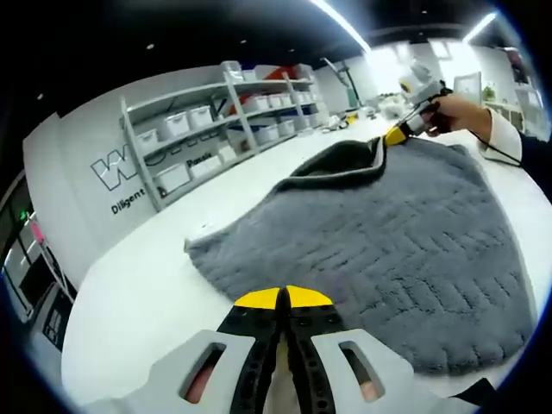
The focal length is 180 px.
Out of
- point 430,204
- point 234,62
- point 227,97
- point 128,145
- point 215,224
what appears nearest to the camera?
point 430,204

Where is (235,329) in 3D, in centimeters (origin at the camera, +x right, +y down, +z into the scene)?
(-1.9, 5.2, 6.3)

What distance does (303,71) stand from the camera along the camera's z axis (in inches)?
163.19

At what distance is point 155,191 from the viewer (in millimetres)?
1580

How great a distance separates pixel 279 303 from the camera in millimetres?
95

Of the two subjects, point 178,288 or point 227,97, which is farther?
point 227,97

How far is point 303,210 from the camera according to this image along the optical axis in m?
0.215

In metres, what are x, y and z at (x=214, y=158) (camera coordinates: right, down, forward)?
(-0.887, -0.651, 2.354)

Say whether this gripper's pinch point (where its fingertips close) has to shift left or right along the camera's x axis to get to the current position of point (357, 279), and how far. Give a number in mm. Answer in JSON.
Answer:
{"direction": "right", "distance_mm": 60}

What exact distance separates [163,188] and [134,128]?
0.984 metres

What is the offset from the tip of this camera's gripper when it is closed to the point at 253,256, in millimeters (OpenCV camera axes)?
(-24, 2, 58)

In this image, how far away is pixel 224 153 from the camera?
8.133 ft

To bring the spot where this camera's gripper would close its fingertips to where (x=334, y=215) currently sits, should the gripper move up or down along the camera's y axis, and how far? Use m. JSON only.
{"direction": "up", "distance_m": 0.041}

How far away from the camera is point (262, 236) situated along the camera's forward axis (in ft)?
0.674

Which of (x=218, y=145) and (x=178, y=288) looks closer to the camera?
(x=178, y=288)

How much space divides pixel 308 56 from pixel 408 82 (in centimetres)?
536.6

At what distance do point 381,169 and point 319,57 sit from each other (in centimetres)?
582.8

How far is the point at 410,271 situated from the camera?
0.331 feet

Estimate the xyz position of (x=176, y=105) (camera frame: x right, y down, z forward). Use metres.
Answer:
(-1.415, -1.380, 1.968)

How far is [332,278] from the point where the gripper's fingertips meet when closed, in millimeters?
44

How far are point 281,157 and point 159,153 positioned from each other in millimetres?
2178

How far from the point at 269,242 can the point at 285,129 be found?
334.7 cm

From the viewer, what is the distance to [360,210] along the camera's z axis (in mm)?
180

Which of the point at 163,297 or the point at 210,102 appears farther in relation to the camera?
the point at 210,102

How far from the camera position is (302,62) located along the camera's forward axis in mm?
4061

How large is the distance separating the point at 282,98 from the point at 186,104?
5.638 feet

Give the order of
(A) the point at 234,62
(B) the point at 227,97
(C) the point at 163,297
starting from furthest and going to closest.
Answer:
(B) the point at 227,97 → (A) the point at 234,62 → (C) the point at 163,297
